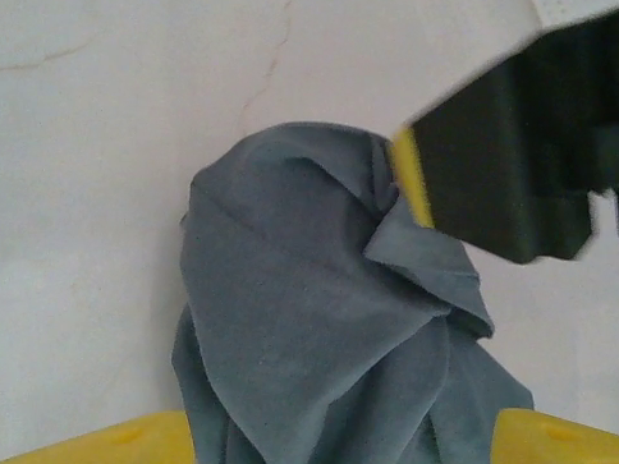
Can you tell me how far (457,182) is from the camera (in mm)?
150

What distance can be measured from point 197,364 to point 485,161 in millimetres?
182

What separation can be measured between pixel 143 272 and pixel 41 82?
125mm

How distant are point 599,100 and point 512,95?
0.067 ft

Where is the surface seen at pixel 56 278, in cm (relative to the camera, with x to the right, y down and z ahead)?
(-13.3, 2.4, 27.0)

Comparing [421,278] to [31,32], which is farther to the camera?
[31,32]

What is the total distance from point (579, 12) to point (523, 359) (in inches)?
14.77

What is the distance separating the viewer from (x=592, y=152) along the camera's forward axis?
0.124 metres

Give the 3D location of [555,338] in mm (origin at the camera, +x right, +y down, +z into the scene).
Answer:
(206, 89, 406)

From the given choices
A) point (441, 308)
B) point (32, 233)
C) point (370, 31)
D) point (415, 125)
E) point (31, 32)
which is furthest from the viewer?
point (370, 31)

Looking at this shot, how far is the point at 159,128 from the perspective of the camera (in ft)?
1.043

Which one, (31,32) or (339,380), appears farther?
(31,32)

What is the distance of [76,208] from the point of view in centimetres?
28.4

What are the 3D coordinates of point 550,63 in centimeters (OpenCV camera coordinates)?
(6.0, -4.2, 12.4)

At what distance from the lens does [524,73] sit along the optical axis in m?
0.129

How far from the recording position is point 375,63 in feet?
1.343

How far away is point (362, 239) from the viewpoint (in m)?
0.228

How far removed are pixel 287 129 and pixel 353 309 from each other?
90 mm

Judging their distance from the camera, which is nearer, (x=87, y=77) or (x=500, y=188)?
(x=500, y=188)

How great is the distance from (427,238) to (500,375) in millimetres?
121

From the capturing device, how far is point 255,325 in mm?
220

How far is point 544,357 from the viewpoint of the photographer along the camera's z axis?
39.4cm

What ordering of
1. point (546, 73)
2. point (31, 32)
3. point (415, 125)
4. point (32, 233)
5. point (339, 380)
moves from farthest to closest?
point (31, 32) > point (32, 233) > point (339, 380) > point (415, 125) > point (546, 73)
